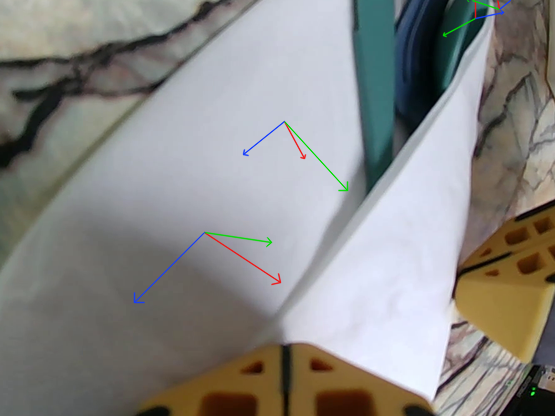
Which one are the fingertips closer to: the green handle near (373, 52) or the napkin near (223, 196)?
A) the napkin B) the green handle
A) the napkin
